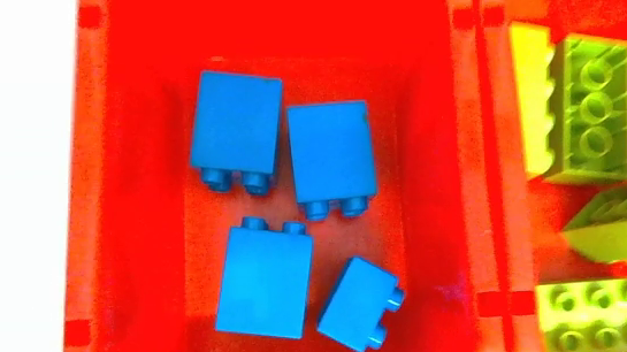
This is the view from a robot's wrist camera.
With the gripper opened to 2 centimeters, will the blue brick at <262, 298> fit between the fingers?
[A] Yes
[B] No
B

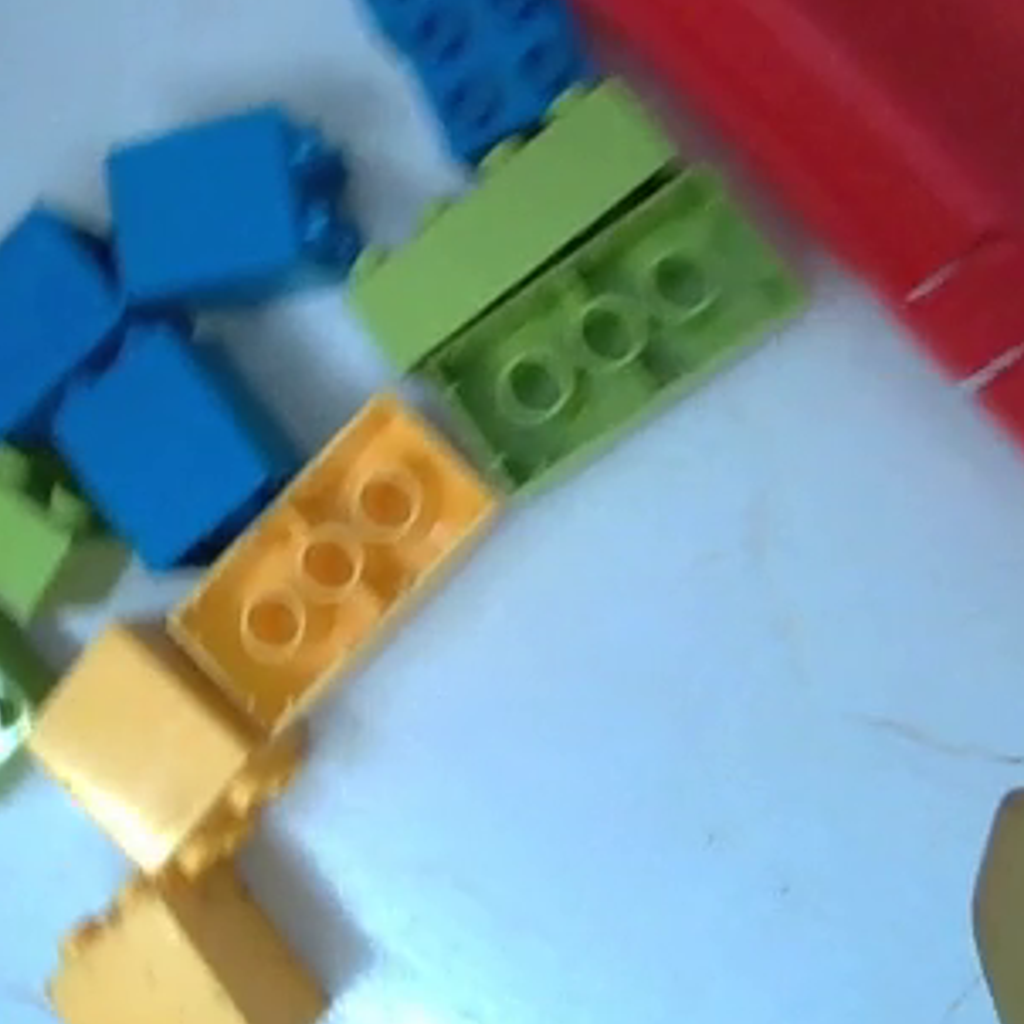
With the gripper opened to 2.1 centimeters, will the yellow-orange lego at <310, 591> fit between the fingers?
[A] No
[B] Yes
A

